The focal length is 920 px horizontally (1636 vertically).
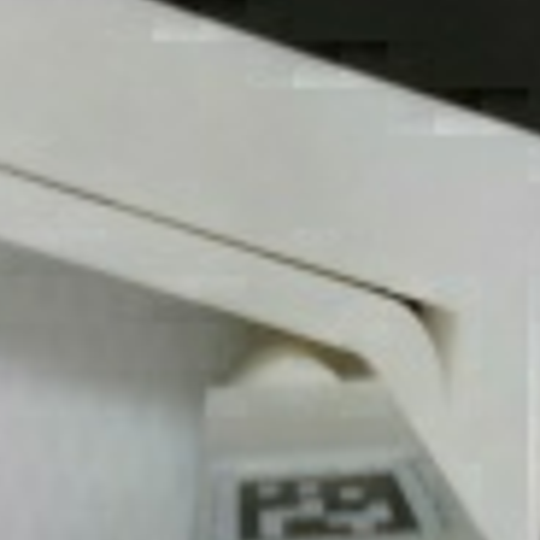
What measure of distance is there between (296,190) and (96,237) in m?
0.035

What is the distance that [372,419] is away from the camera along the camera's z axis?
139 mm

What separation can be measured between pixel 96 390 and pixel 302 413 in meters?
0.056

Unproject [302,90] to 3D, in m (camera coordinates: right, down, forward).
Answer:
(0.006, -0.017, 0.162)

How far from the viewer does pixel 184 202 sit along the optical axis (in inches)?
6.33

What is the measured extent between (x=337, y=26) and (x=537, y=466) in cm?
6.4

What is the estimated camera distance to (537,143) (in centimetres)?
16.6

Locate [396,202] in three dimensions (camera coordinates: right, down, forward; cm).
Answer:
(2.2, -0.7, 16.4)

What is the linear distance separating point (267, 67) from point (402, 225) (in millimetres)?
28

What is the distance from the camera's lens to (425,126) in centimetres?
16.4

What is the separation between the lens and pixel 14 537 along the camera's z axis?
0.610ft

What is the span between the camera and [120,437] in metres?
0.187

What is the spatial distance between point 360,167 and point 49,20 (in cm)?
5.5

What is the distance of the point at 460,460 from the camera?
0.166 meters

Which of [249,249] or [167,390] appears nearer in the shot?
[249,249]

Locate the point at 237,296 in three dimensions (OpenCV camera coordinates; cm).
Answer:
(-0.6, 0.3, 16.1)

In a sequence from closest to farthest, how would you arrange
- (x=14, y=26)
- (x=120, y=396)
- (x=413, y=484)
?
(x=413, y=484), (x=14, y=26), (x=120, y=396)

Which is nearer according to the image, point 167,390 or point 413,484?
point 413,484

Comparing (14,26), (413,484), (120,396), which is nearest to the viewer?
(413,484)

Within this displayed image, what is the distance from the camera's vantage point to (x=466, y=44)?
7.60 inches

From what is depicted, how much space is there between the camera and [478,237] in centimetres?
16.5

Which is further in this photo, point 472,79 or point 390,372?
point 472,79
